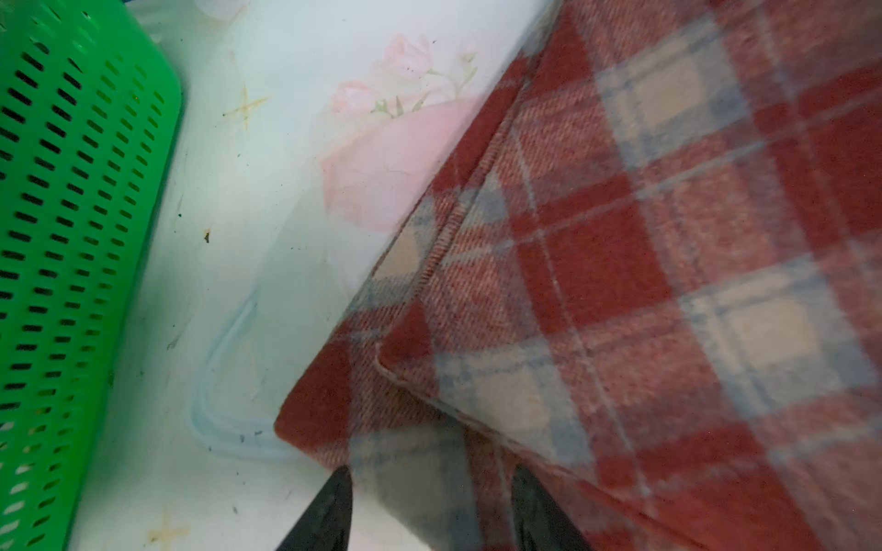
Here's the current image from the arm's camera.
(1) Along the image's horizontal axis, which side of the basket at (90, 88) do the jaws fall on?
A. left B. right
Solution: B.
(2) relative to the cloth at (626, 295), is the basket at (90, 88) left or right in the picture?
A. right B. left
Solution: B.
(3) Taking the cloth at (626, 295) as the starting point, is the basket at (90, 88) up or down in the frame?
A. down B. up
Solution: B.
